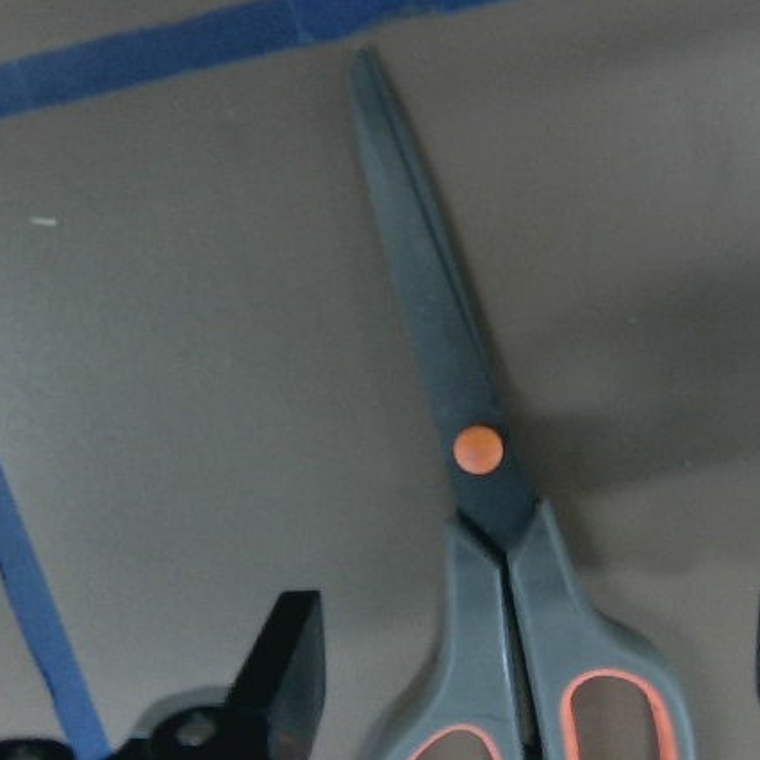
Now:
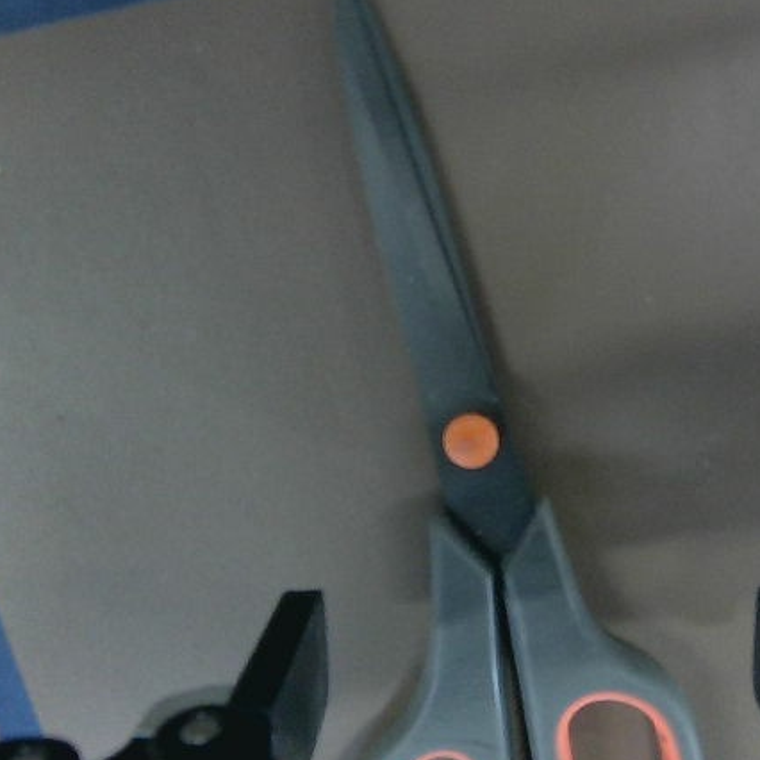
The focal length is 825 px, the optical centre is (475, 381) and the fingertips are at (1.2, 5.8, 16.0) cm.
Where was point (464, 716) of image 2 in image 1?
[478, 693]
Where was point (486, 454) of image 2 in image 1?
[491, 461]
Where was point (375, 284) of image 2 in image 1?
[389, 311]
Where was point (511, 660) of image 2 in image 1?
[518, 640]
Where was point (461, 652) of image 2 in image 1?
[474, 635]
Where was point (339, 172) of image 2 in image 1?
[357, 216]
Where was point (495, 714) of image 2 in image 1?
[505, 690]
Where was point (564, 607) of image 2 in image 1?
[564, 594]
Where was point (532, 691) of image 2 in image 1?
[537, 669]
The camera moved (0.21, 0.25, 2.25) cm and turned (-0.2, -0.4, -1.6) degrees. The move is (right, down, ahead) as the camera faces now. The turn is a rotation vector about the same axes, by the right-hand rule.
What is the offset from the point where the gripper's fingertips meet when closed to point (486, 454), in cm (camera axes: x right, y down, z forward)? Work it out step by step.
In image 1: (491, 461)
Lens distortion: small
With the camera's turn undone = (491, 461) rotated by (0.2, 0.4, 1.6) degrees = (495, 459)
Disparity in x = 495 − 486 = 9 px, too small to triangulate
Depth by eye ≈ 16.0 cm
Right of the camera = (x − centre x) × depth ÷ focal length = (486 − 475) × 16.0 ÷ 825 = 0.2 cm
Down from the camera = (y − centre y) × depth ÷ focal length = (454 − 381) × 16.0 ÷ 825 = 1.4 cm
Offset = (right, down, depth) − fingertips = (0.2, 1.4, 16.0) − (1.2, 5.8, 16.0) = (-1.0, -4.4, 0.0) cm
Between the fingers? no
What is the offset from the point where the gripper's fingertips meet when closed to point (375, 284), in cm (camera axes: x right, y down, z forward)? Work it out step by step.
In image 1: (389, 311)
Lens distortion: small
With the camera's turn undone = (389, 311) rotated by (0.2, 0.4, 1.6) degrees = (397, 306)
Disparity in x = 397 − 375 = 22 px
Pixels from centre = 397 − 475 = -78 px
Depth = (focal length × move right − pixels from centre × move ahead) ÷ disparity = (825 × 0.21 − (-78) × 2.25) ÷ 22 = (173.25 − (-175.5)) ÷ 22 = 348.75 ÷ 22 = 15.9 cm
Right of the camera = (x − centre x) × depth ÷ focal length = (375 − 475) × 15.9 ÷ 825 = -1.9 cm
Down from the camera = (y − centre y) × depth ÷ focal length = (284 − 381) × 15.9 ÷ 825 = -1.9 cm
Offset = (right, down, depth) − fingertips = (-1.9, -1.9, 15.9) − (1.2, 5.8, 16.0) = (-3.1, -7.7, -0.1) cm
Between the fingers? no
